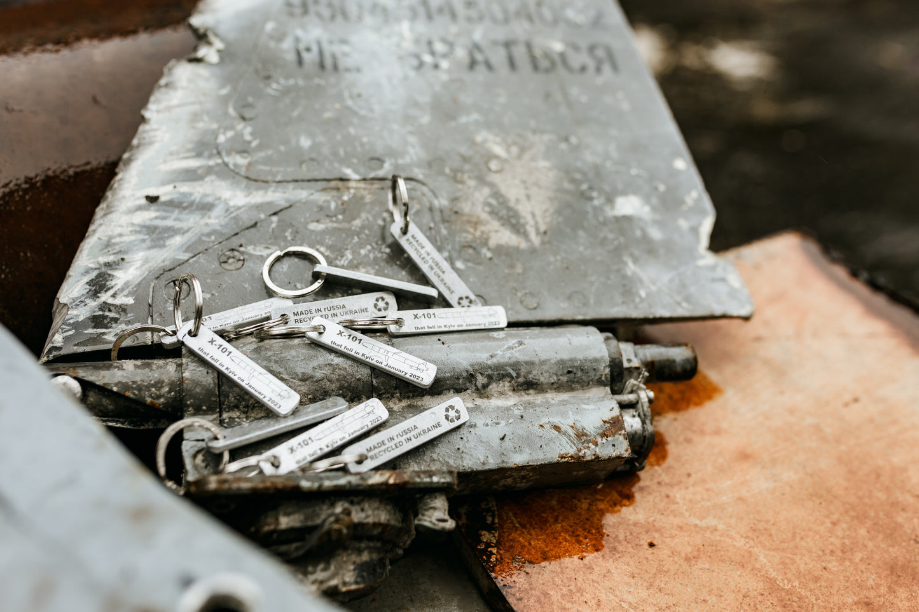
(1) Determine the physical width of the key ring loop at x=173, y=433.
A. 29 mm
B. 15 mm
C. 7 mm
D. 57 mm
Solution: A
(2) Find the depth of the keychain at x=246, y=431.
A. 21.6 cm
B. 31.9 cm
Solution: B
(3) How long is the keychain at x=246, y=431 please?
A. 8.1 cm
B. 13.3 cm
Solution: A
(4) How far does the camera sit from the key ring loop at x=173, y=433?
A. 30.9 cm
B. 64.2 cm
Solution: A
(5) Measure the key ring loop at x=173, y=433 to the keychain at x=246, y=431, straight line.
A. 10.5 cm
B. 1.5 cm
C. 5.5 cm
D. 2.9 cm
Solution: D
